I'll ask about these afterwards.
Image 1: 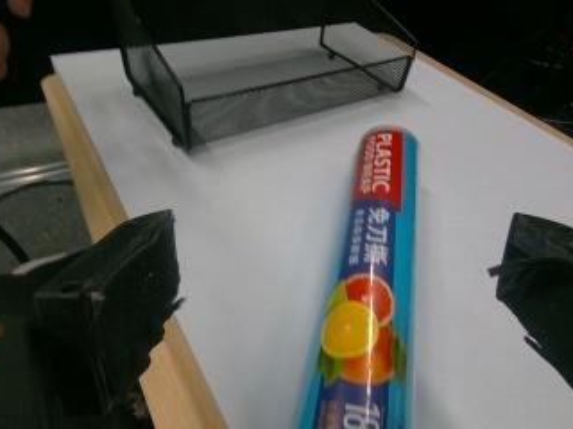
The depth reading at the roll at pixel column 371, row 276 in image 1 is 225 mm.
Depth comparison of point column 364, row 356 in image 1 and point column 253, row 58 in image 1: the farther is point column 253, row 58 in image 1.
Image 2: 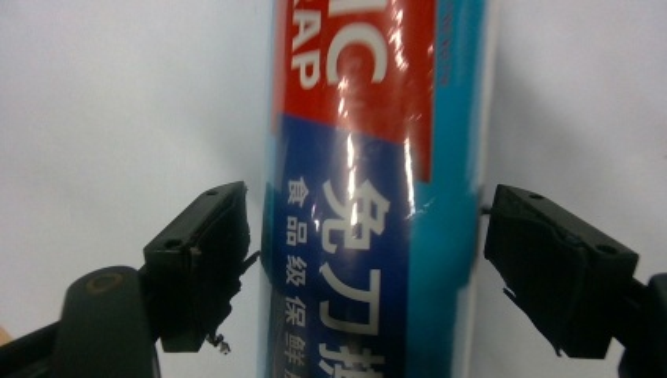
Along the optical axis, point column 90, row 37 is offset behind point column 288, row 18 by 51 mm.
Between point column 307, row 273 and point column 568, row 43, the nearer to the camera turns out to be point column 307, row 273.
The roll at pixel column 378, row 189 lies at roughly 71 mm from the camera.
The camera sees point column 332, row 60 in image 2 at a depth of 72 mm.
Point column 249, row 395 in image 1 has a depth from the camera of 228 mm.
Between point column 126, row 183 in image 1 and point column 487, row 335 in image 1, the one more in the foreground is point column 487, row 335 in image 1.
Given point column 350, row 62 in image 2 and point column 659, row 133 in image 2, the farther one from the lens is point column 659, row 133 in image 2.
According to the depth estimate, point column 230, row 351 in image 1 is 246 mm from the camera.
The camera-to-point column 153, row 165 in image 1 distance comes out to 368 mm.
